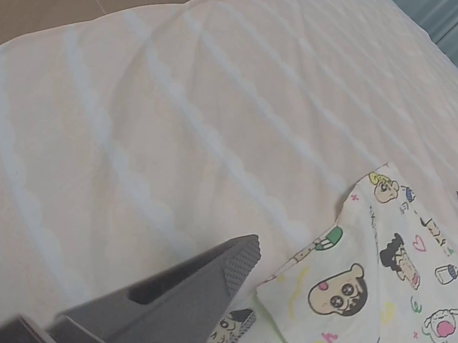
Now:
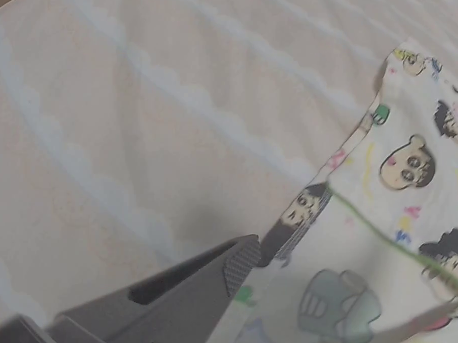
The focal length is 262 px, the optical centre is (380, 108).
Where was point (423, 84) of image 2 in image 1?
[388, 214]
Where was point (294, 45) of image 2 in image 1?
[265, 167]
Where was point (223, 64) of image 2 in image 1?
[193, 182]
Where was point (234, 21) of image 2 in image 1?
[215, 133]
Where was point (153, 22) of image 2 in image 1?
[140, 121]
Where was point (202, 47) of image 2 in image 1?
[178, 159]
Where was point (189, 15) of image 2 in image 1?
[175, 119]
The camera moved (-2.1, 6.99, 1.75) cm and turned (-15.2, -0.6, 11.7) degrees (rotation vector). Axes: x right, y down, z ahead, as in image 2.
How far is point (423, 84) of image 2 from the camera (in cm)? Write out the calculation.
In image 1: (388, 214)
Lens distortion: too large to triangulate
Depth: about 29.1 cm
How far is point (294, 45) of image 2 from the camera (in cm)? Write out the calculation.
In image 1: (265, 167)
Lens distortion: too large to triangulate
Depth: about 22.1 cm
